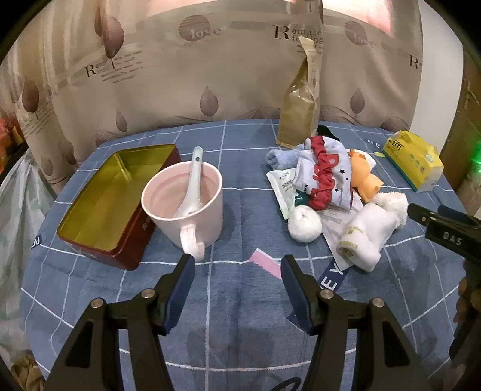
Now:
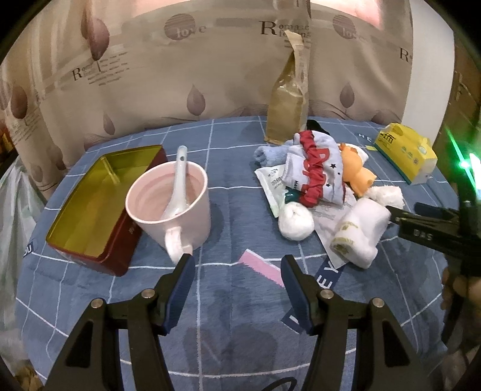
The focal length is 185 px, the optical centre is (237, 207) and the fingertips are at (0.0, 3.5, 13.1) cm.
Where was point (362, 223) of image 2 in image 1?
[367, 228]
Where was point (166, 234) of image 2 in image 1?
[182, 231]
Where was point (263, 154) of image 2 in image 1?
[274, 157]
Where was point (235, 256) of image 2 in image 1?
[245, 255]
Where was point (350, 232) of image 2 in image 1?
[355, 236]
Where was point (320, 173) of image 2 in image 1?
[330, 178]
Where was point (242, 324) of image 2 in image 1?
[250, 320]
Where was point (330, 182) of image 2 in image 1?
[339, 187]
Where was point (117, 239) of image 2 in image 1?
[130, 234]
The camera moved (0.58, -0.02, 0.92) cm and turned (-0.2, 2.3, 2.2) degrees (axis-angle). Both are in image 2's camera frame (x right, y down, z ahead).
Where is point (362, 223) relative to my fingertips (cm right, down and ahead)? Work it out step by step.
In image 1: (367, 228)
Lens distortion: too large to triangulate
Estimated depth ≈ 17.8 cm
Right of the camera ≈ 14.5 cm
Down from the camera ≈ 1.9 cm
From the fingertips = (right, down, depth) − fingertips = (14.5, 1.9, 17.8) − (0.0, 3.5, 13.1) = (14.5, -1.6, 4.7) cm
Would the fingertips close on that exact spot? no
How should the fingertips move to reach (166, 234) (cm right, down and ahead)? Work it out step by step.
In image 1: (182, 231)
Lens distortion: small
Without the rotation = (182, 231) rotated by (0.2, -2.3, -2.2) degrees = (175, 233)
Shift in x = 175 − 166 = 9 px, too small to triangulate
Estimated depth ≈ 15.9 cm
Right of the camera ≈ -6.4 cm
Down from the camera ≈ 2.5 cm
From the fingertips = (right, down, depth) − fingertips = (-6.4, 2.5, 15.9) − (0.0, 3.5, 13.1) = (-6.4, -1.0, 2.8) cm
Would the fingertips close on that exact spot? no
